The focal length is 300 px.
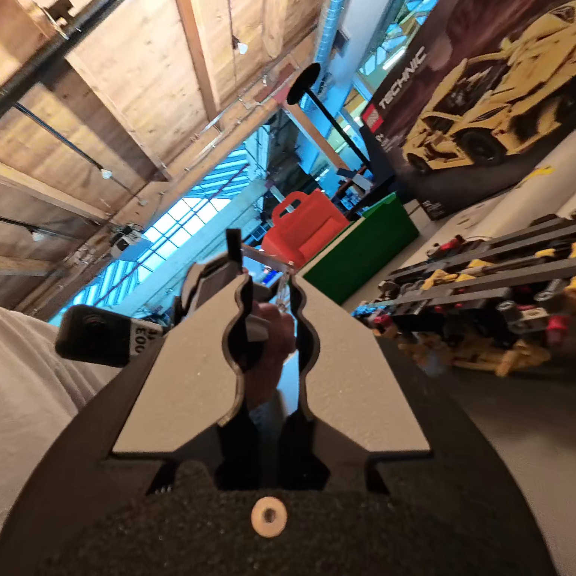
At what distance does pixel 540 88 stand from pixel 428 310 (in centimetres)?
37.1

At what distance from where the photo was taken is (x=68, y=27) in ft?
7.166

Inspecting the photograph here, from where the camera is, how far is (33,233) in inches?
159.66

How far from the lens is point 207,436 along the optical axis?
0.209 feet

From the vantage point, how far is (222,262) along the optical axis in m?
0.170

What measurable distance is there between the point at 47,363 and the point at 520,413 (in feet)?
1.348

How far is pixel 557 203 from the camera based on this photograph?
0.981ft

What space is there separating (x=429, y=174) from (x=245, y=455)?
561 mm

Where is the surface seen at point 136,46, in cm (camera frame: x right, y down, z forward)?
(-158.1, -247.7, 324.0)

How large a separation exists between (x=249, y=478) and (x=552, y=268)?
0.924 ft

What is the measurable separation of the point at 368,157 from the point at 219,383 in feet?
6.044

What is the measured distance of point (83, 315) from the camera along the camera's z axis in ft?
0.768

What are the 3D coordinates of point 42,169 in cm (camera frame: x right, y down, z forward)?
(-284.5, -135.4, 346.5)

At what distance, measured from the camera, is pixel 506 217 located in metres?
0.307

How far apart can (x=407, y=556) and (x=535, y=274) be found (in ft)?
0.541

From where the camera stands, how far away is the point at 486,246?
22.5 centimetres

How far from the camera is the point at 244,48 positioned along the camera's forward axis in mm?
4151

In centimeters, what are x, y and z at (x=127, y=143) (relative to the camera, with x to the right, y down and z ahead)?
(-222.1, -196.7, 420.1)
